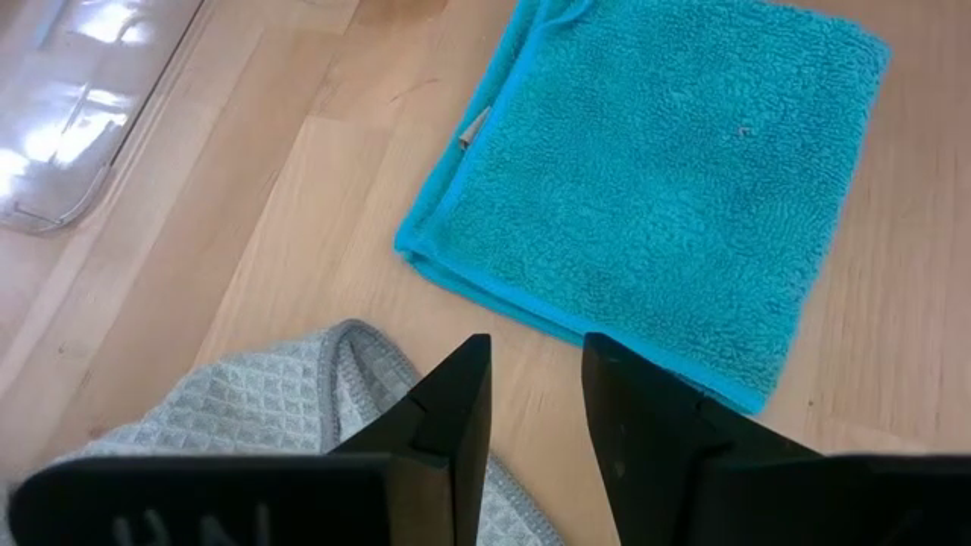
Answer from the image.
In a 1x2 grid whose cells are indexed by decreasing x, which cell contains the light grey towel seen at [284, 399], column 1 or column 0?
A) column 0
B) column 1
B) column 1
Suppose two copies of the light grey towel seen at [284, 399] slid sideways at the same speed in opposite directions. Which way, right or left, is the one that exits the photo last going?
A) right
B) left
A) right
